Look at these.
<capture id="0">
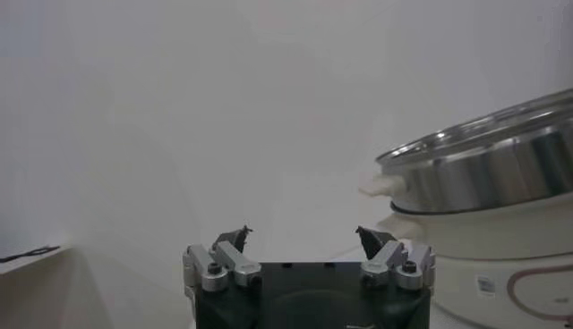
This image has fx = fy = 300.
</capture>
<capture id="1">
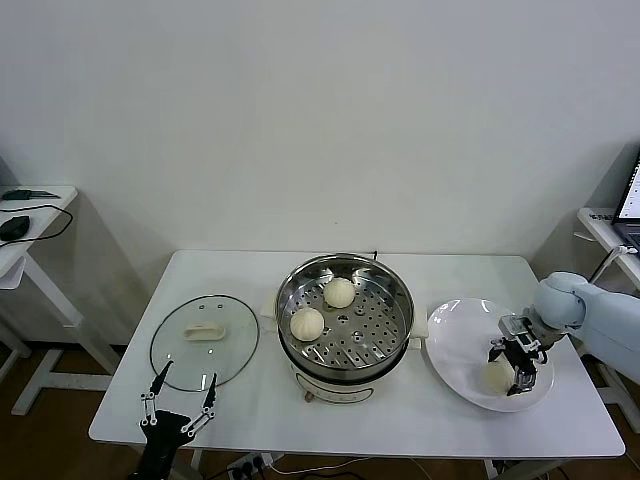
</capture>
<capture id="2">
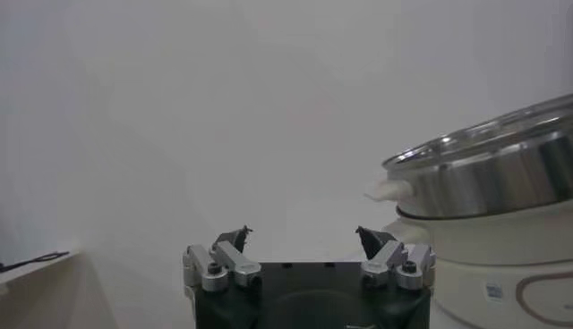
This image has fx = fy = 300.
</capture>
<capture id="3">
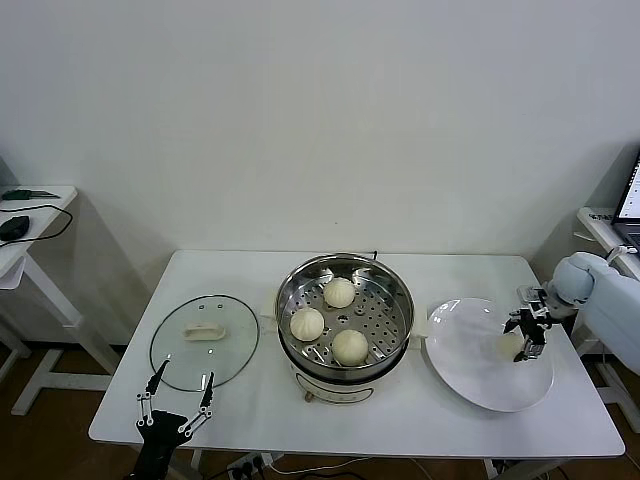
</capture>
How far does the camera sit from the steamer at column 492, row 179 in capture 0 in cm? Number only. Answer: 26.4
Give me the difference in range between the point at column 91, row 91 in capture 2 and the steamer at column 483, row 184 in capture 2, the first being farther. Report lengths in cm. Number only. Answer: 37.0
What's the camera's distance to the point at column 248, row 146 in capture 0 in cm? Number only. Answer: 68.7
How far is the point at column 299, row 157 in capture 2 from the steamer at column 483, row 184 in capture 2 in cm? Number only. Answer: 46.4
